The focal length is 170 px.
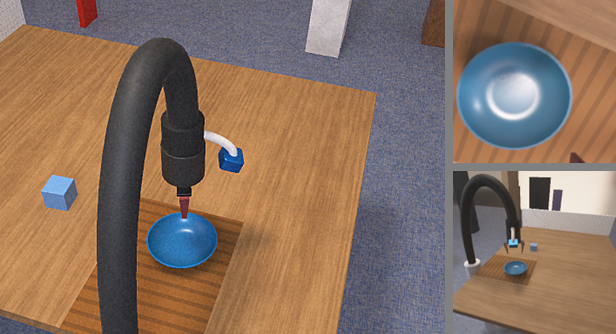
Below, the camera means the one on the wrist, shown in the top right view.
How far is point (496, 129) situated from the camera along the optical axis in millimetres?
216

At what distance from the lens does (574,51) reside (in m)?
0.21

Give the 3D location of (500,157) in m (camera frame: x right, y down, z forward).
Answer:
(-0.051, 0.114, 0.245)

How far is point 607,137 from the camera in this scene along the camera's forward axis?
0.836 ft

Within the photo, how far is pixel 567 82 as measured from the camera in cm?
19.3

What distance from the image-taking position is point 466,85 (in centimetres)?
18.8

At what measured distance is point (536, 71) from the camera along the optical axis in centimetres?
20.9

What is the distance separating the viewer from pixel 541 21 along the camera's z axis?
0.20 meters

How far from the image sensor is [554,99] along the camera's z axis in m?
0.21

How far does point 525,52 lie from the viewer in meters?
0.19
